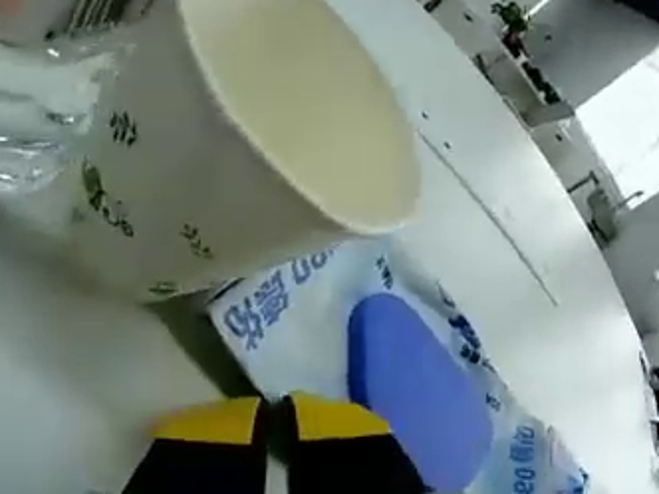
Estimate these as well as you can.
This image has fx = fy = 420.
how far apart the point at (12, 405) and the wipes pack at (425, 373)
In centimetres, please. No need to be exact.
16 cm.

How much distance separates the camera from the wipes pack at (425, 373) in centimetres? No need to be exact.
18 cm.

Find the distance between the point at (552, 104) and the point at (507, 24). In centimetres, please. No need to be exact.
75 cm.

Which sits further from the lens, the point at (552, 104) or the point at (493, 324)?
The point at (552, 104).

what depth is the point at (616, 118) at
In centimetres, please. No need to be exact.
335 cm.

Which one's nearer, the point at (12, 405) or the point at (507, 24)?
The point at (12, 405).

What distance separates the point at (616, 118) from the point at (493, 324) in centimetres? No need to be exact.
436 cm.

Is the point at (525, 304) set back farther from the camera than the point at (153, 161)?
Yes.

